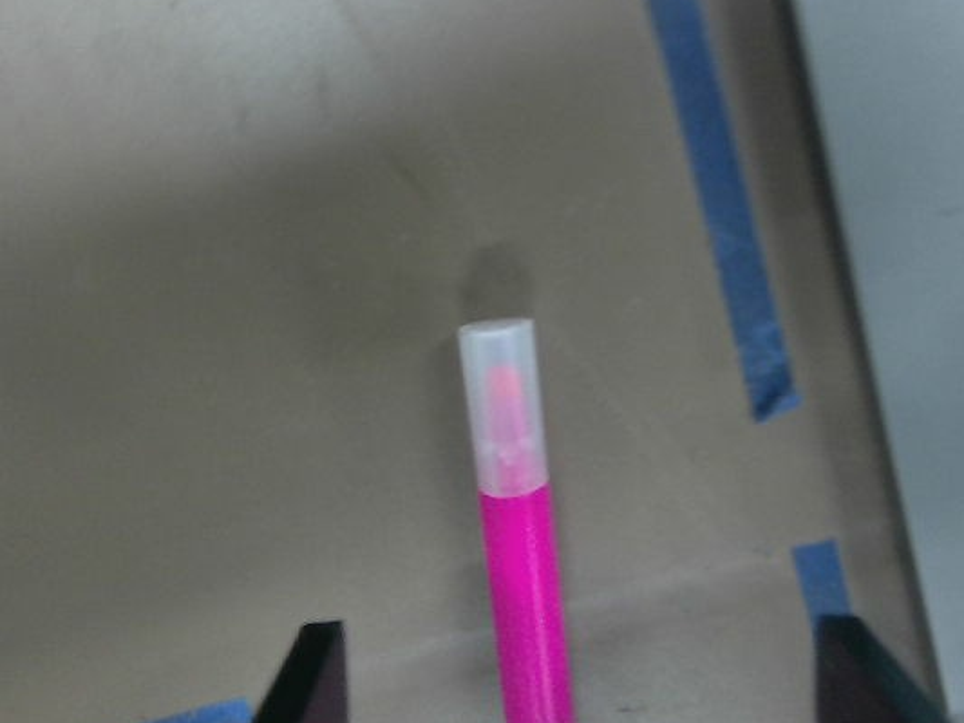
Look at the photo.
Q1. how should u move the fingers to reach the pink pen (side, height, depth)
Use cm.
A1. left by 1.0; up by 0.1; forward by 2.1

